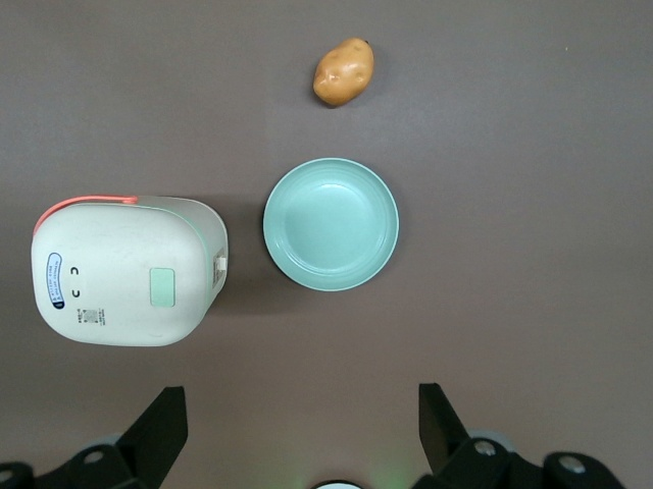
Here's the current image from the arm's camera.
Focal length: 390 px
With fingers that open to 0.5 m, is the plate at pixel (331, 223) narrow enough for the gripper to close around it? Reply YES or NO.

YES.

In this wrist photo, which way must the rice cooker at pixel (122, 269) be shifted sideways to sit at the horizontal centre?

right

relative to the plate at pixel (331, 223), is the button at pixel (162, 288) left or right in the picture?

left

